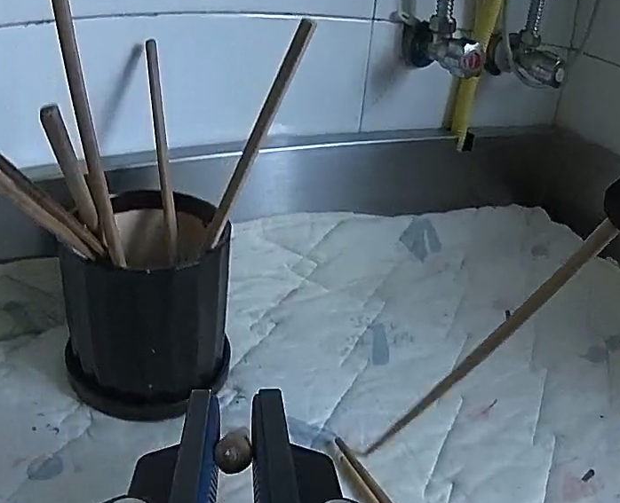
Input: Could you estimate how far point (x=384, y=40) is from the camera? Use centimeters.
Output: 46.9 centimeters
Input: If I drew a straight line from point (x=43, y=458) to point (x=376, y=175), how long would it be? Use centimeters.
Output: 36.6 centimeters
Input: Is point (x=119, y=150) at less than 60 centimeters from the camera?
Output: yes
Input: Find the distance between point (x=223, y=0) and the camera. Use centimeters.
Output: 37.8 centimeters
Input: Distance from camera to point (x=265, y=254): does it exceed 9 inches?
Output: yes
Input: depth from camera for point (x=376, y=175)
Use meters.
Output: 0.501 meters
